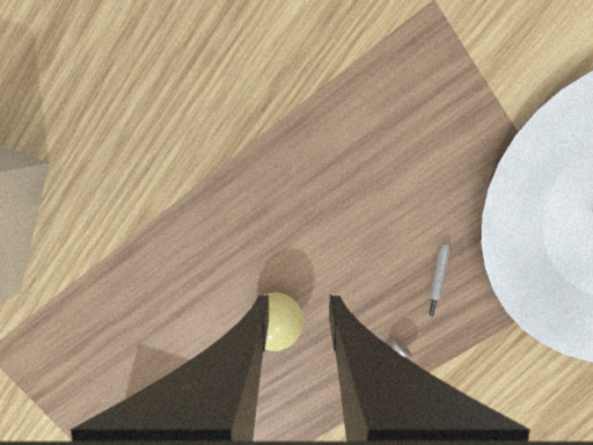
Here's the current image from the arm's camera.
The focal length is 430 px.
What's the z-distance of the plug seen at column 439, row 276 from the camera?

11.8 inches

What is the direct line distance between the ball seen at column 283, row 321 and the plug seen at column 439, row 276?

4.5 inches

Determine the distance from pixel column 588, row 8 to pixel column 170, row 176.

11.3 inches

How far is pixel column 111, row 123 located from pixel column 588, row 14?

12.3 inches

If I'm looking through this camera, how far away is pixel column 111, row 123?

11.5 inches

From where this photo was taken, how far away is the ball seen at column 283, row 321?

11.1 inches

